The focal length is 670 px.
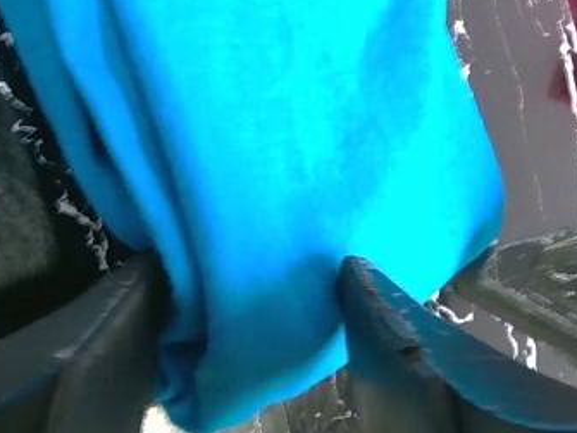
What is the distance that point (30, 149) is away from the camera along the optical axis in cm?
13.5

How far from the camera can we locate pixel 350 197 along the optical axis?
0.163 m

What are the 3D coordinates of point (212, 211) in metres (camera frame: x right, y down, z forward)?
(-0.015, -0.001, 0.133)

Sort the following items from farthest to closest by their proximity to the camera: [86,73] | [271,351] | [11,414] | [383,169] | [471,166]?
1. [471,166]
2. [383,169]
3. [271,351]
4. [86,73]
5. [11,414]

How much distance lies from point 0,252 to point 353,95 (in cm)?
9.3

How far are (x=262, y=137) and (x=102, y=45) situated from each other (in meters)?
0.039

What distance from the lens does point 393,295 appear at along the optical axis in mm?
118

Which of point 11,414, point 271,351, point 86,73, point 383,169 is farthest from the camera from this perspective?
point 383,169

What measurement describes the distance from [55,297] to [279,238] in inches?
1.89

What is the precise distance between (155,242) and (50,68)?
0.041m

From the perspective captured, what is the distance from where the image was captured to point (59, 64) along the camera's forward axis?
13.0cm

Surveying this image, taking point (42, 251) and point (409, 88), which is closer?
point (42, 251)

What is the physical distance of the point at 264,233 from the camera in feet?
0.463

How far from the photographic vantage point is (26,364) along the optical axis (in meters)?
0.083

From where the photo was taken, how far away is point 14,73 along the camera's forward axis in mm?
133

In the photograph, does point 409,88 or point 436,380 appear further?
point 409,88

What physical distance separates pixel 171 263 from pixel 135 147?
24 mm

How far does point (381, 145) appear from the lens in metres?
0.175

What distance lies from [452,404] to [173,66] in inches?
3.29

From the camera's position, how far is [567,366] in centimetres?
30.4

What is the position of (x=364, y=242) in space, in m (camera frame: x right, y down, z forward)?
(0.018, 0.006, 0.166)

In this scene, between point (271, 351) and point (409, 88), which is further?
point (409, 88)

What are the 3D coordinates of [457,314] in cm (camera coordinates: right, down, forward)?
(6.0, 3.5, 24.3)
